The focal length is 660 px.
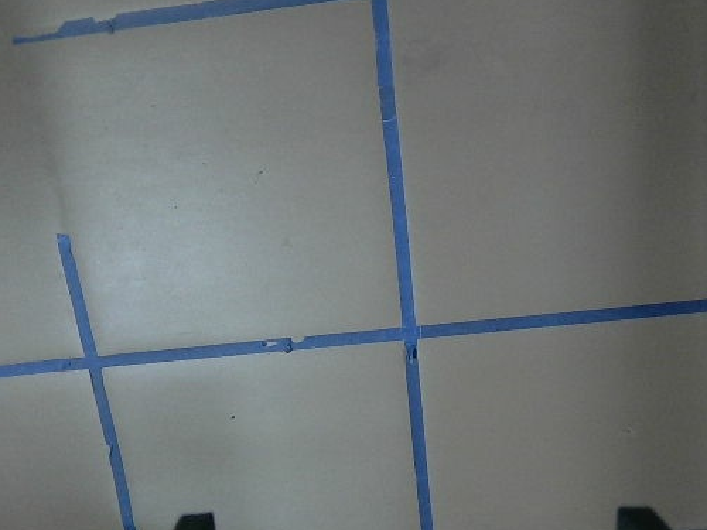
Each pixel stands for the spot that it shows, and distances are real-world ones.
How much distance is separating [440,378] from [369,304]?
0.08 m

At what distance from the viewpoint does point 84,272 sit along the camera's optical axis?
19.30 inches

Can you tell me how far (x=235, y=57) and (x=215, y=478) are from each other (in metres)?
0.32

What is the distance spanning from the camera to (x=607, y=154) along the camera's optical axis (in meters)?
0.45

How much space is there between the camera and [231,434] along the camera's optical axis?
0.52 meters

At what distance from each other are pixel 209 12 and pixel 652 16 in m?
0.29

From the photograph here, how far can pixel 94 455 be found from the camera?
528 mm

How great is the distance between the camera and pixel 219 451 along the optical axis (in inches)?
20.49

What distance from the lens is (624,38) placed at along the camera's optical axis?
42.8 cm

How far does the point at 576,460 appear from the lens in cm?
50.3

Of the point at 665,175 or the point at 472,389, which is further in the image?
the point at 472,389

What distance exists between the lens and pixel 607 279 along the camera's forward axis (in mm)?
467

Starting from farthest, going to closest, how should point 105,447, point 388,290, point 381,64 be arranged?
point 105,447 > point 388,290 > point 381,64

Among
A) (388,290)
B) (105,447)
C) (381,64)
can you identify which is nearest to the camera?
(381,64)

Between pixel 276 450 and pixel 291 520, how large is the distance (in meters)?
0.07

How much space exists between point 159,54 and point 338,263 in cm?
18.7

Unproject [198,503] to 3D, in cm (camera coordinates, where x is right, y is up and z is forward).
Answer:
(-12.7, -19.6, 53.4)

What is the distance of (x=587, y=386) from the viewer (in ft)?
1.60

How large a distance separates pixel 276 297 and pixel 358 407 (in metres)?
0.11

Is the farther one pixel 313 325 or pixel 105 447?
pixel 105 447

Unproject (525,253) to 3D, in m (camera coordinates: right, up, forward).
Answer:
(0.122, 0.008, 0.466)

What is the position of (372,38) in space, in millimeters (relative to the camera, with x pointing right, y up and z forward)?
(13, 149, 438)

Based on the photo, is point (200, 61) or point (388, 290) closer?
point (200, 61)
